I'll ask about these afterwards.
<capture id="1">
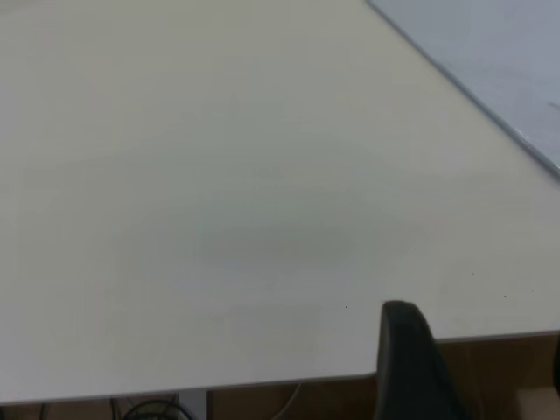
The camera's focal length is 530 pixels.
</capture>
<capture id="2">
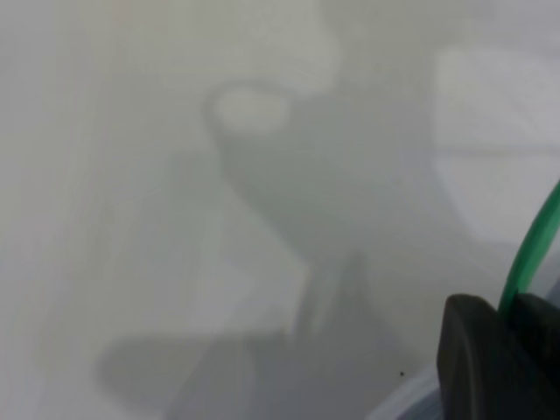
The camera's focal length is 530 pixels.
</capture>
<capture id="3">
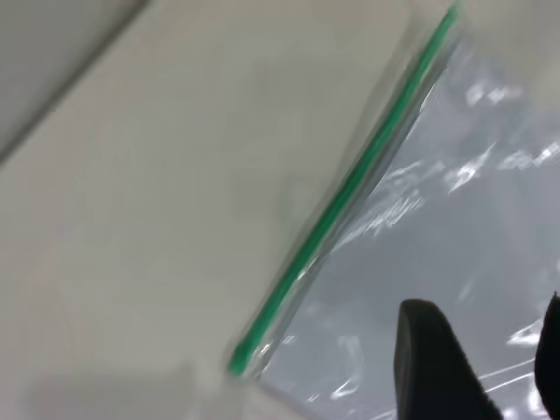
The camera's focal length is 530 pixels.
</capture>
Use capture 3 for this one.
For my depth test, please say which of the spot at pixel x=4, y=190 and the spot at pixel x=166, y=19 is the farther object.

spot at pixel x=166, y=19

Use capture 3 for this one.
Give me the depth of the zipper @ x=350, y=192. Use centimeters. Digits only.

40.2

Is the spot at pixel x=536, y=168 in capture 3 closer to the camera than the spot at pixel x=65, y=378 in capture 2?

no

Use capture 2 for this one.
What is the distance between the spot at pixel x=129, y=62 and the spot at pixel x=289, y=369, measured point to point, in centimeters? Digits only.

18.8

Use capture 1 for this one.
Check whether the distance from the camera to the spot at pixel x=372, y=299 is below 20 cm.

no

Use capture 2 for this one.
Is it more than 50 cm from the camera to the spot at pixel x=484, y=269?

no

